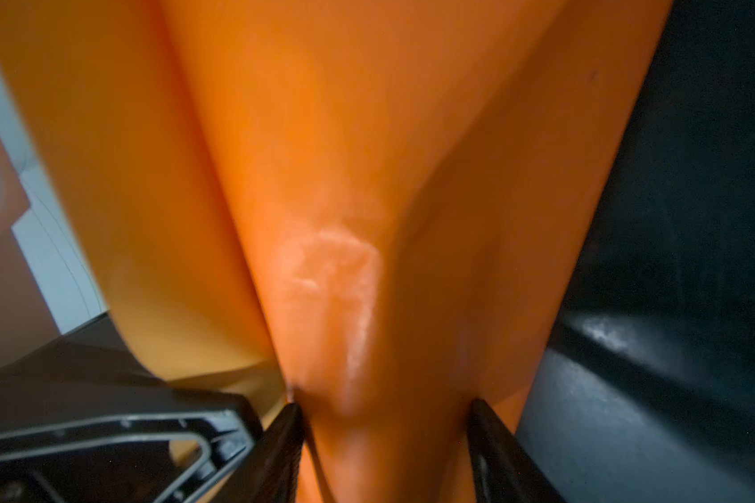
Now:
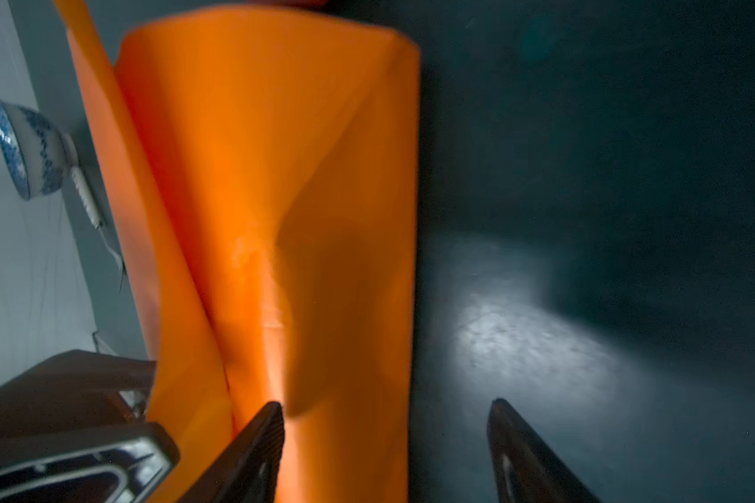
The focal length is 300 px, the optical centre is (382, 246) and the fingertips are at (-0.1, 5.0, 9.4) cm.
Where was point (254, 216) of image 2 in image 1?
[353, 200]
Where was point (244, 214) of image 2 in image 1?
[335, 193]
